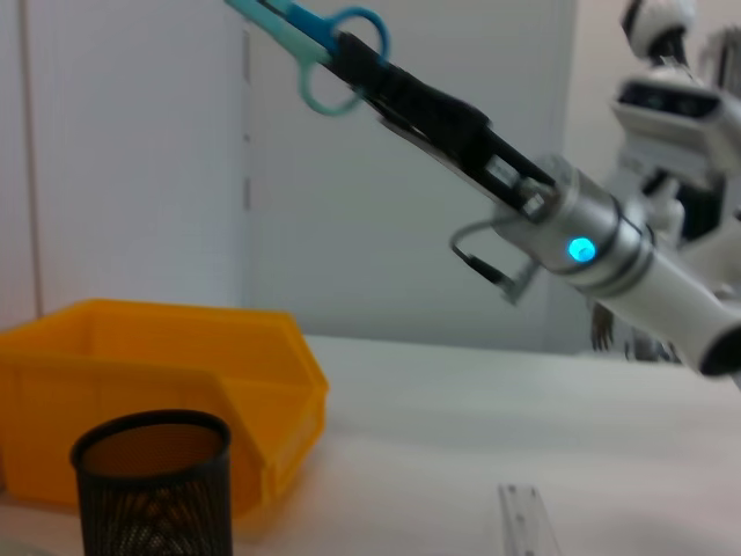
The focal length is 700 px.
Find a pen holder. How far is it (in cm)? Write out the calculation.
Location: (156, 488)
Endpoints: (76, 485), (230, 481)
Apparent span = √((230 − 76)² + (485 − 481)²) = 154 px
True span ≈ 7.7 cm
Depth = focal length × true span / apparent span = 700 × 7.7 / 154 = 35.0 cm
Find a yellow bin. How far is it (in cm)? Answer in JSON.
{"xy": [152, 383], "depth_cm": 45.8}
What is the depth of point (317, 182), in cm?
93.3
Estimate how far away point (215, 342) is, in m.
0.583
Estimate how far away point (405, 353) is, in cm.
85.4
